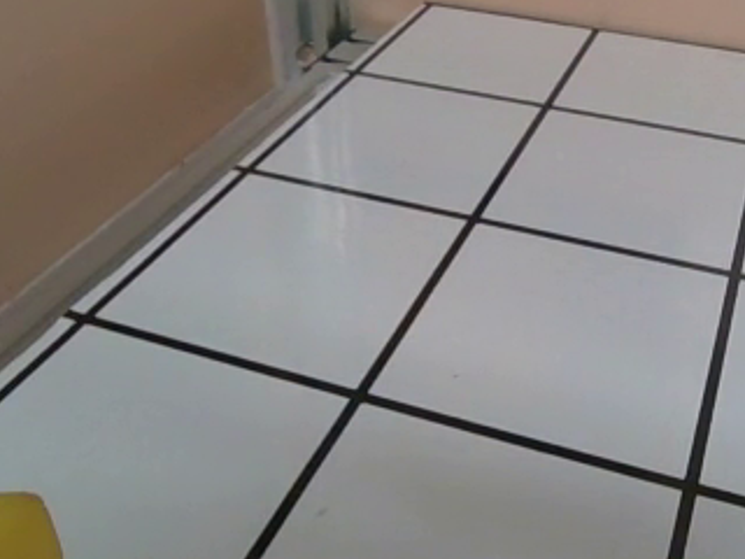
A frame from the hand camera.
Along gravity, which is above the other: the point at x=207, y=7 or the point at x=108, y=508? the point at x=207, y=7
